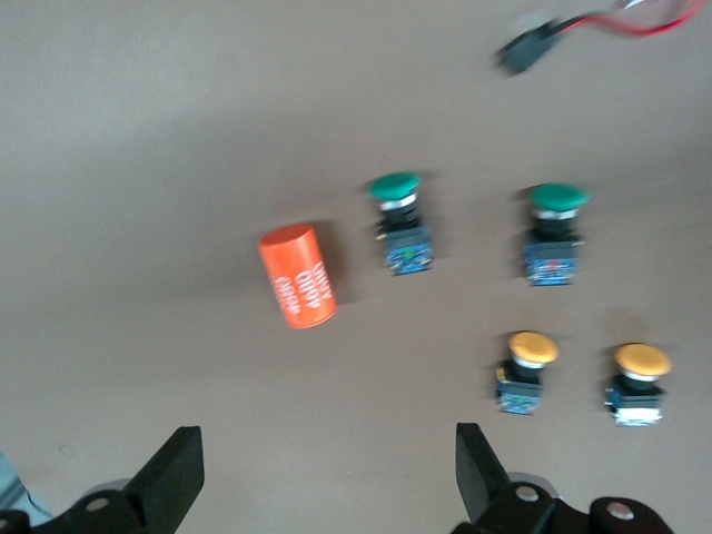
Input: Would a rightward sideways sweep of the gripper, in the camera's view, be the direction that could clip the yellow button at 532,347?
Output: Yes.
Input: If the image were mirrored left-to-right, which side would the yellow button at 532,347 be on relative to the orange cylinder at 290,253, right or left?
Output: Left.
